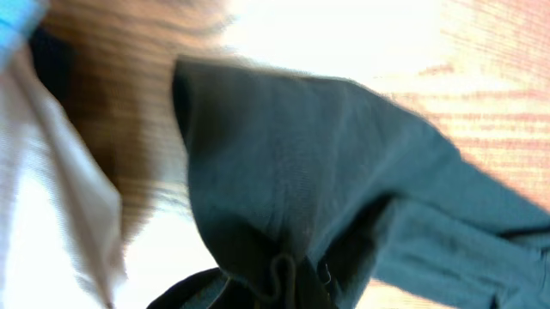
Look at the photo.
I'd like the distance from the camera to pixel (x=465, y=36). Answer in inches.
7.5 in.

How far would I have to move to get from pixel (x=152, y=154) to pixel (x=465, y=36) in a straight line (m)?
0.226 m.

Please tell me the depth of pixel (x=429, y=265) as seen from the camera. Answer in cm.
25.5 cm.

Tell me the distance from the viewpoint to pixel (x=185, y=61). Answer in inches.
6.4 in.

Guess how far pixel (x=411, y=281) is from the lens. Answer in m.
0.261 m.

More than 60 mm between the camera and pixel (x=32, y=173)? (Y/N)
Y.

